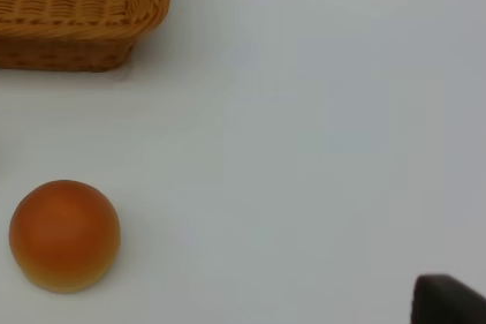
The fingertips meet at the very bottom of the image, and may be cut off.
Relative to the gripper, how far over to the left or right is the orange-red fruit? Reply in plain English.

That's 5.1 cm to the left.

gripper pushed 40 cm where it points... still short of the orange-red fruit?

No

